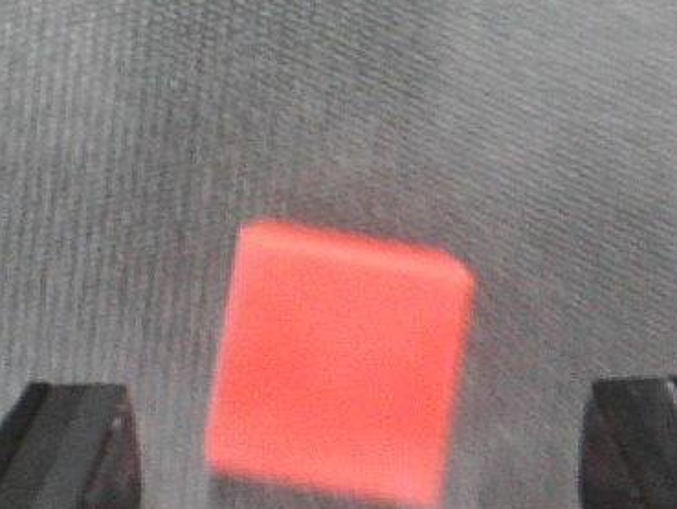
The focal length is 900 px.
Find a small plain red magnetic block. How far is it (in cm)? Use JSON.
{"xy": [344, 324], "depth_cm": 12.9}
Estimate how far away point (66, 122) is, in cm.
16.1
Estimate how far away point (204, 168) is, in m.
0.162
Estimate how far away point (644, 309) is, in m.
0.164
